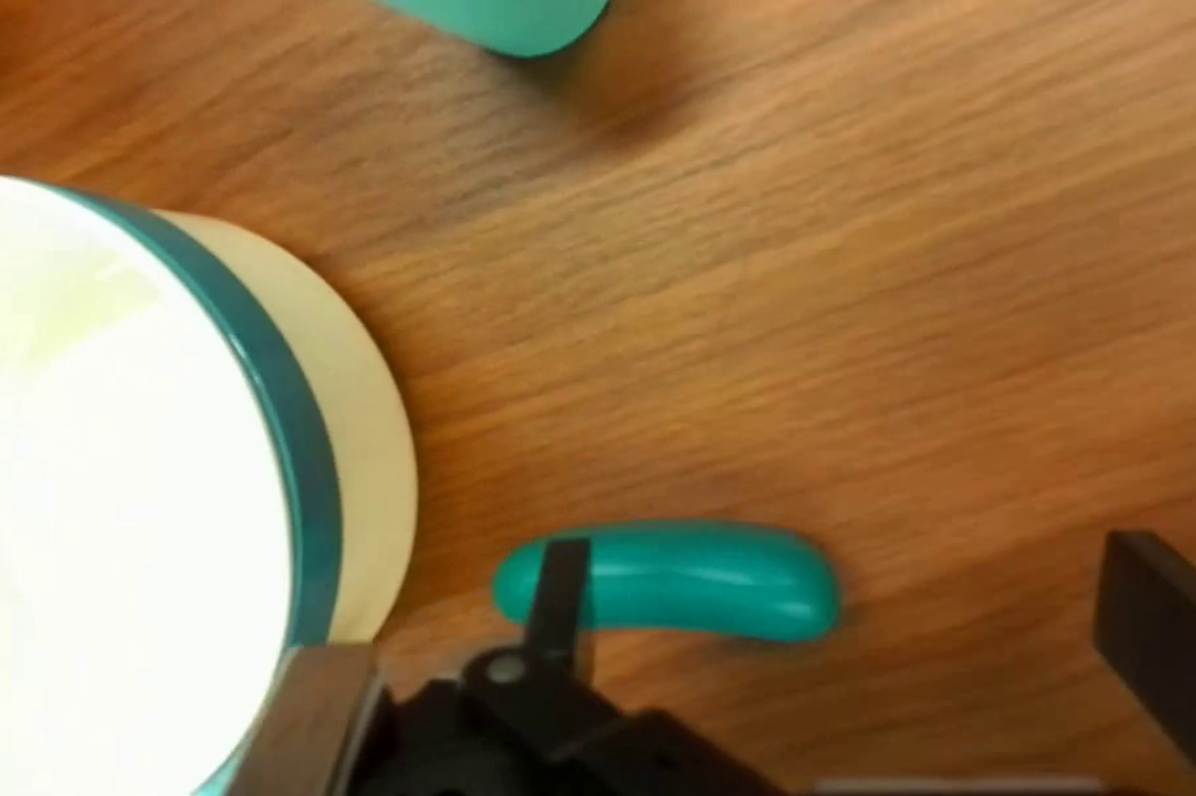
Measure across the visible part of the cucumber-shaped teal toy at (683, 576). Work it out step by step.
True span: about 7.3 cm
Endpoints: (503, 562), (837, 588)
Apparent span = sqrt((837 - 503)^2 + (588 - 562)^2) = 335 px
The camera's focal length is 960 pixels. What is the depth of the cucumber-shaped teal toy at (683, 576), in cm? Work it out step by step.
Distance from the camera = focal length * true span / apparent span = 960 * 7.3 / 335 = 20.9 cm
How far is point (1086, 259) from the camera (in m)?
0.186
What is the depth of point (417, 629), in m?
0.236
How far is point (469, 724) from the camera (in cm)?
11.0
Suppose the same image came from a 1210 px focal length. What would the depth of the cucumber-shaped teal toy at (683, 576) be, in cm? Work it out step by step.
Distance from the camera = focal length * true span / apparent span = 1210 * 7.3 / 335 = 26.4 cm
